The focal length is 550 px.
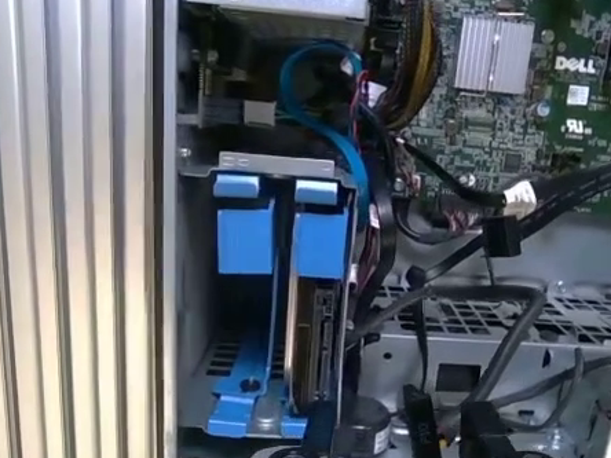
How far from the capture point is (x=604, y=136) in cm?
33.5

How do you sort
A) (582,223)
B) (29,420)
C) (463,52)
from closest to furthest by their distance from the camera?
(463,52) → (582,223) → (29,420)

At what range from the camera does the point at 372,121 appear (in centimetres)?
26.2

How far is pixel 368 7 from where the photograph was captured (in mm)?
190

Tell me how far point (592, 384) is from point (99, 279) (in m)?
0.316

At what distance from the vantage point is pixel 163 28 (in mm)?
190

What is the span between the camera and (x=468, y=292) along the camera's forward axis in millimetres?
351

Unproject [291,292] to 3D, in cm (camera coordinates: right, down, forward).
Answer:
(-0.6, 2.7, 23.1)

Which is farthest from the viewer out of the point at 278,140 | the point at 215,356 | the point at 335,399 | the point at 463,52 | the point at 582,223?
the point at 582,223

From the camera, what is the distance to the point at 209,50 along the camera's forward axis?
0.722ft

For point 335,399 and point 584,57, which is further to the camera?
point 584,57

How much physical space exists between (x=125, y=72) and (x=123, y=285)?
0.142 m

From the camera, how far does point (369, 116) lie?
10.28 inches

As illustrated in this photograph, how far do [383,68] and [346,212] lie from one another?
0.413 ft

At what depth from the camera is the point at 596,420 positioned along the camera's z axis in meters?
0.245

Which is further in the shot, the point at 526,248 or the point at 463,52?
the point at 526,248

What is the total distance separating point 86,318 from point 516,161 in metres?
0.313

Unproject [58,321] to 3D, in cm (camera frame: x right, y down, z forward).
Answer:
(-17.3, 6.5, 39.6)

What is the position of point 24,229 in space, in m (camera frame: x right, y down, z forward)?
(-0.188, 0.000, 0.383)

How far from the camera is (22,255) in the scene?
15.23 inches

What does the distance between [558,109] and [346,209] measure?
0.644 feet

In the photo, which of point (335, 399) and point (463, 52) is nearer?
point (335, 399)

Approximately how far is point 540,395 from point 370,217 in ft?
0.446
